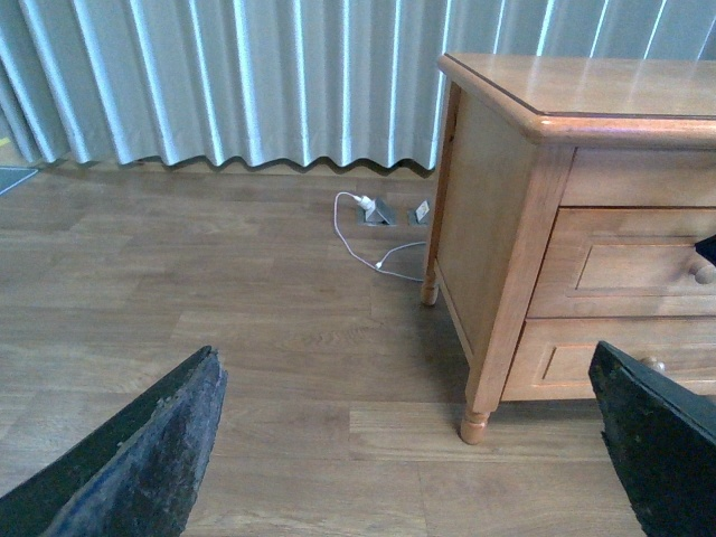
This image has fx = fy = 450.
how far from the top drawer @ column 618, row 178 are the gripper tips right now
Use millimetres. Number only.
429
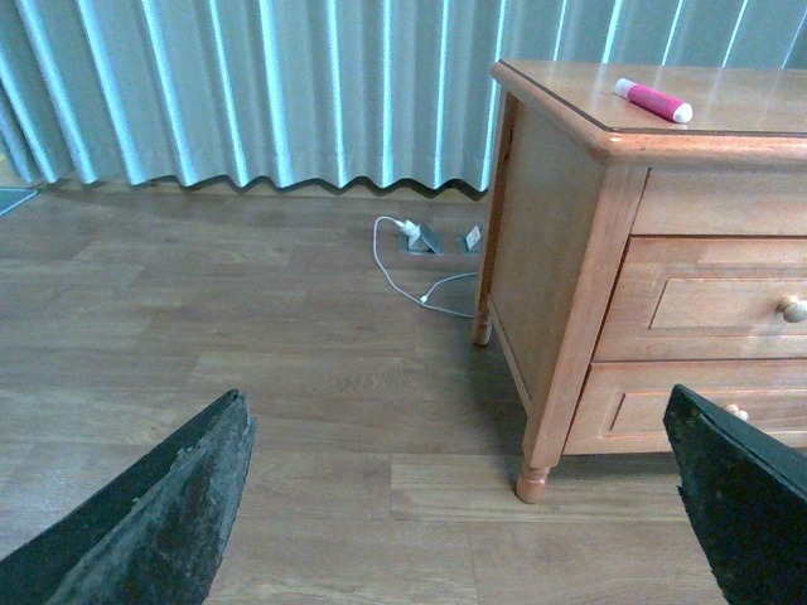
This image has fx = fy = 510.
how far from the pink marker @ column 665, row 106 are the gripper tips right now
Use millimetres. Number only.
431
